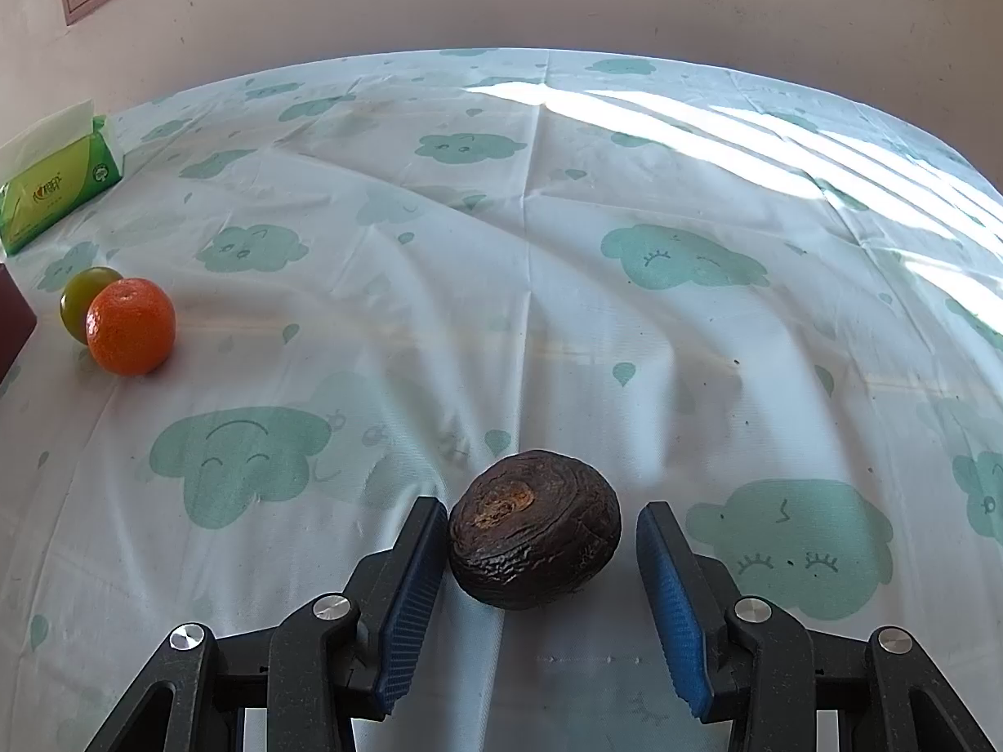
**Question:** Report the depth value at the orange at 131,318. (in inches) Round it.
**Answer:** 5 inches.

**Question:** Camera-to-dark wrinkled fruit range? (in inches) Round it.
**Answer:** 4 inches.

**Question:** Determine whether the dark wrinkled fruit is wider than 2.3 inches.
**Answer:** No.

